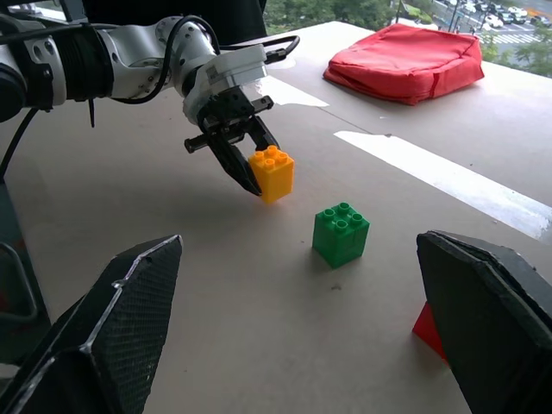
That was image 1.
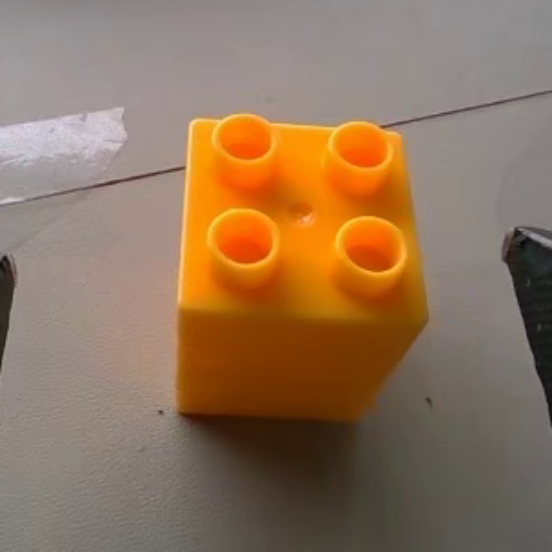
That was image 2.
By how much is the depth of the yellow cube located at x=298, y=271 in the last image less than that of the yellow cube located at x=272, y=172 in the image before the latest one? 205 mm.
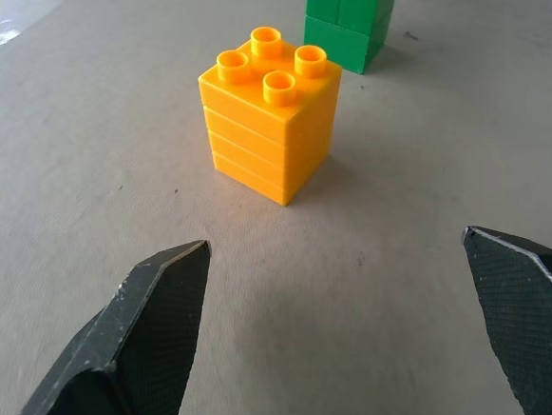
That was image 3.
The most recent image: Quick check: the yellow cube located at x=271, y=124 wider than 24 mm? Yes.
